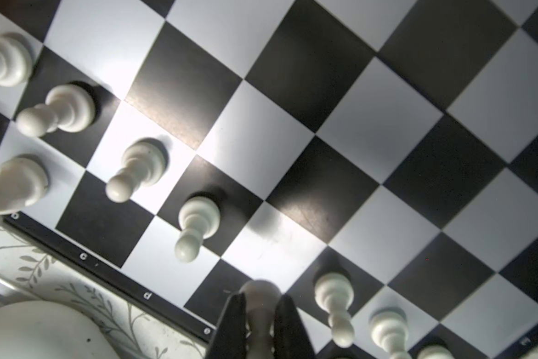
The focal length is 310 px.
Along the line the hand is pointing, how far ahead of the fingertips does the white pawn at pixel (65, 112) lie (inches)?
approx. 1.3 inches
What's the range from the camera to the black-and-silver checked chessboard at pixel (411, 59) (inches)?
approx. 4.1 inches
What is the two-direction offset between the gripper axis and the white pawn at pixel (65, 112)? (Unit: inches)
left 2.5 inches, then up 1.9 inches
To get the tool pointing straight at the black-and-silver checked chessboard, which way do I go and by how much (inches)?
right 2.0 inches, then up 2.5 inches
